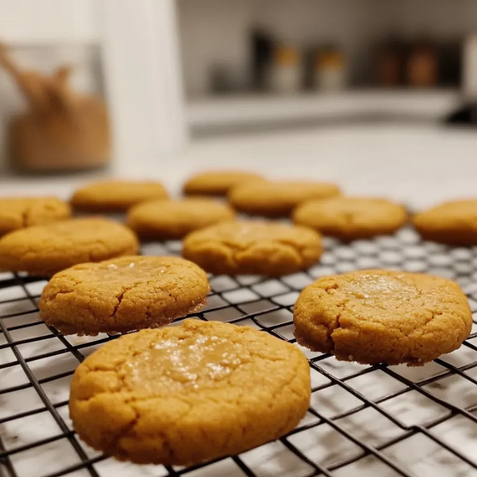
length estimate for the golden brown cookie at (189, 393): 2.7 inches
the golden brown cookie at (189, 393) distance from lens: 10.8 inches
